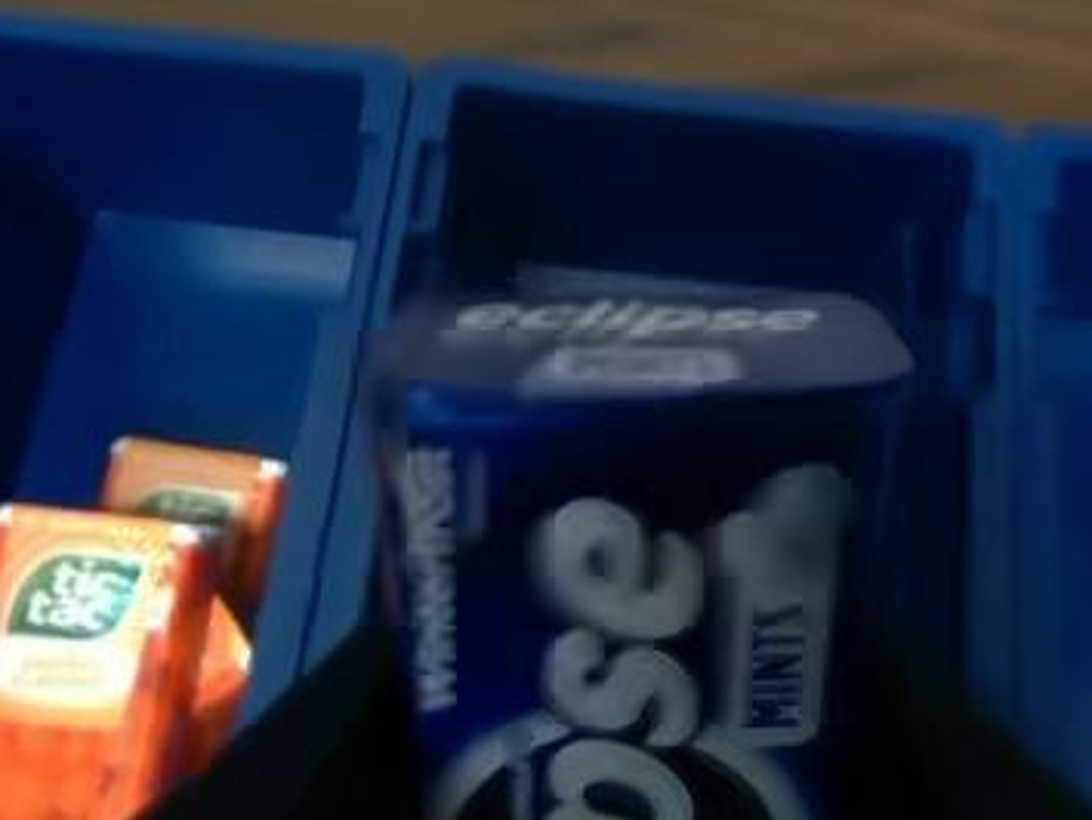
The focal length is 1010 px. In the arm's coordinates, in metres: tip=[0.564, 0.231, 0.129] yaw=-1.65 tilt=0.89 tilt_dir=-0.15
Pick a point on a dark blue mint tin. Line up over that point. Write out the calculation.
Dark blue mint tin: at (652, 556)
Going straight down, the gripper lands at: (659, 601)
Gap right in the picture: about -0.001 m
Gap up in the picture: about 0.003 m
Picture right, in the arm's axes = (cos(yaw), sin(yaw)) = (cos(-1.65), sin(-1.65)) = (-0.079, -0.997)
Picture up, in the arm's axes = (-sin(yaw), cos(yaw)) = (0.997, -0.079)
Move = gap right * picture right + gap up * picture up = -0.001 * (-0.079, -0.997) + 0.003 * (0.997, -0.079) = (0.003, 0.001) m
New position = tip + move = (0.564, 0.231) + (0.003, 0.001) = (0.567, 0.232) m
Distance to move = sqrt(0.003^2 + 0.001^2) = 0.003 m
Lined up before moving (within 0.02 m)? 0.003 < 0.02, so yes
